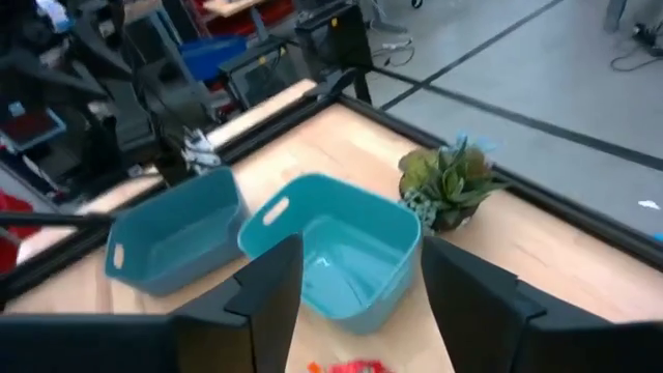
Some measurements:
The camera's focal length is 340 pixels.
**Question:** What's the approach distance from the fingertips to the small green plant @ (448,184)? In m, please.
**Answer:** 0.253 metres

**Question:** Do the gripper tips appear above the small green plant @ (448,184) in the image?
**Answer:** no

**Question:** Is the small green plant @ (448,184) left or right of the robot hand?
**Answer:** right

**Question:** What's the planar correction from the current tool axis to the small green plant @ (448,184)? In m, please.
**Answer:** 0.115 metres to the right, then 0.070 metres down

